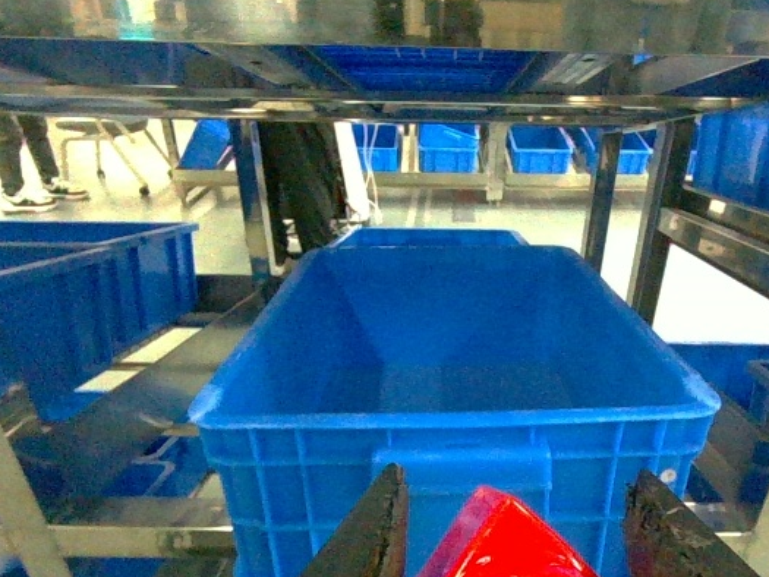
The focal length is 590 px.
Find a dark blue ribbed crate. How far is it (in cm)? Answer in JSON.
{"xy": [73, 292], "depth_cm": 74.6}
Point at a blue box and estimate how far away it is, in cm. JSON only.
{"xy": [465, 365], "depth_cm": 77.7}
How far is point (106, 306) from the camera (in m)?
0.827
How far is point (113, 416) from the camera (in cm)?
62.3
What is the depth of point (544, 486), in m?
0.345
